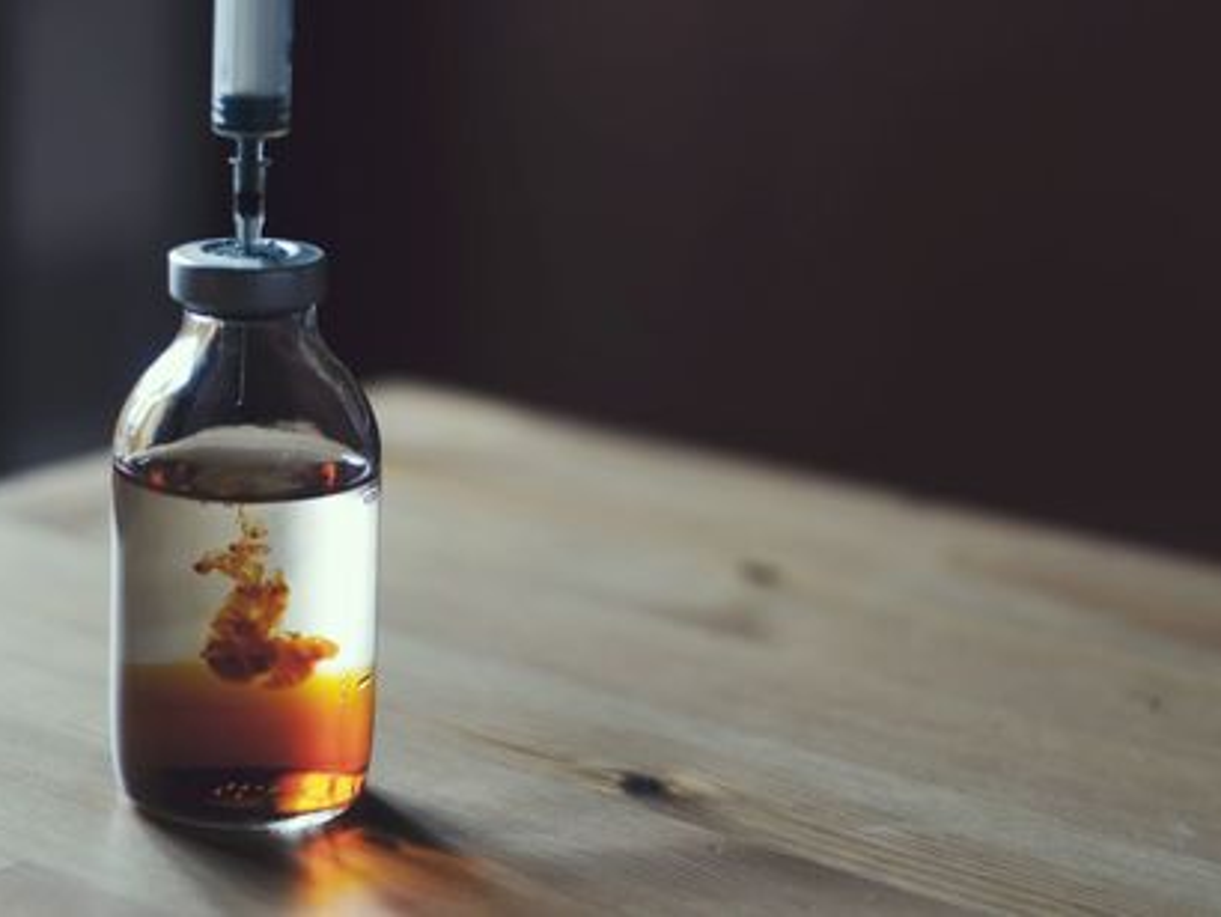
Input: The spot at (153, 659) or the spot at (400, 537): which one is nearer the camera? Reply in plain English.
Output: The spot at (153, 659) sits closer.
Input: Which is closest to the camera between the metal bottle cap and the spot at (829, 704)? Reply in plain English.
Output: Going with the metal bottle cap.
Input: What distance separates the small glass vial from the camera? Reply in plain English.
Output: It's roughly 26.3 inches from the lens.
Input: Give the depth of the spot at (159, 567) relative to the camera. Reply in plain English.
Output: I'd estimate 26.5 inches.
